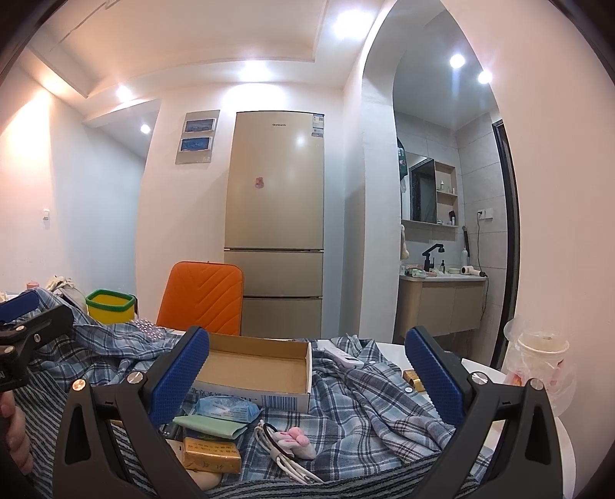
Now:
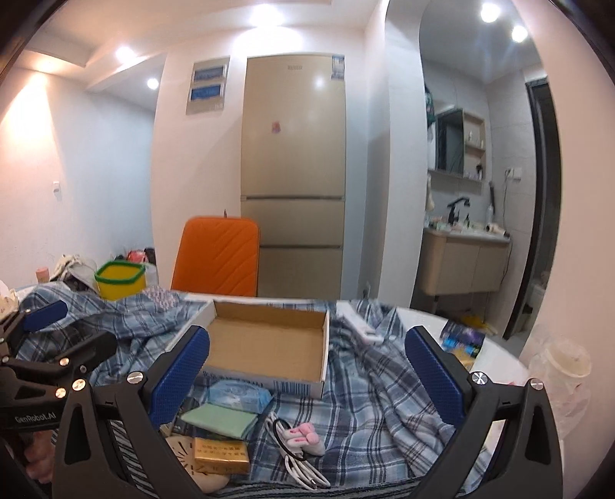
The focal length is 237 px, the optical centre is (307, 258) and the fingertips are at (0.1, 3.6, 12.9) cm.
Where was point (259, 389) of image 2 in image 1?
[248, 402]
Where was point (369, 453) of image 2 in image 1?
[361, 456]
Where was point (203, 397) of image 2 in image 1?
[193, 409]
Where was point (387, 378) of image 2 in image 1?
[370, 393]
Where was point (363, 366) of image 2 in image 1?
[346, 387]
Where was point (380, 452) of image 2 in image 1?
[371, 455]
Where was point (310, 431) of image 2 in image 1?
[299, 434]
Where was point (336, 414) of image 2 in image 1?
[324, 425]
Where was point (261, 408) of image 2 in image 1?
[251, 418]
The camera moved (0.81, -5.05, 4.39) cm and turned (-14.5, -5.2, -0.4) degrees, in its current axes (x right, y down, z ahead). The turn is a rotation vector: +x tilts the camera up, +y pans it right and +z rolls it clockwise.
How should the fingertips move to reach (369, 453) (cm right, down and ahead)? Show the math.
In image 1: (361, 456)
Lens distortion: too large to triangulate
Depth by eye: about 19.5 cm
Right of the camera: about 7.2 cm
Down from the camera: about 22.3 cm
From the fingertips = (right, down, depth) - fingertips = (7.2, 22.3, 19.5) - (0.1, 3.6, 12.9) = (7.1, 18.7, 6.6) cm
Is that point where the fingertips would close? no
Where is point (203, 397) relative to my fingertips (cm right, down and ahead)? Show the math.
In image 1: (193, 409)
Lens distortion: too large to triangulate
Depth by eye: about 26.5 cm
Right of the camera: about -14.5 cm
Down from the camera: about 19.5 cm
From the fingertips = (right, down, depth) - fingertips = (-14.5, 19.5, 26.5) - (0.1, 3.6, 12.9) = (-14.6, 15.9, 13.6) cm
Is that point where the fingertips would close? no
